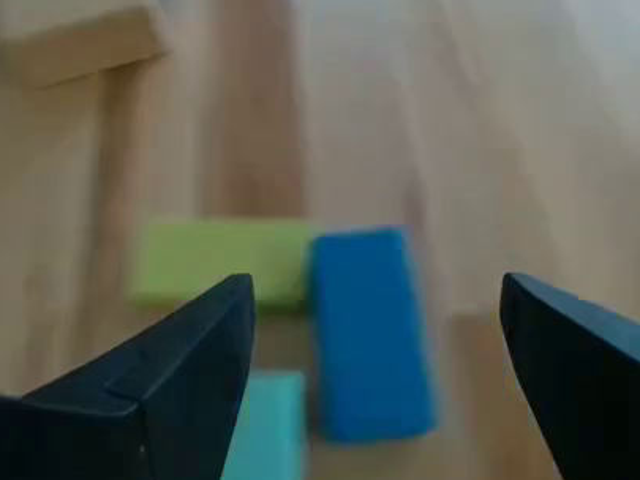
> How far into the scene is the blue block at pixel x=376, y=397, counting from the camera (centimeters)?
~14.1 centimetres
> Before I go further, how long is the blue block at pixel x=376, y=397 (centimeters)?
~6.0 centimetres
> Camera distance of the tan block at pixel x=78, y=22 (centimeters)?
~20.8 centimetres
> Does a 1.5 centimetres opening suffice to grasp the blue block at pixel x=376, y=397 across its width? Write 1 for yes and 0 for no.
0
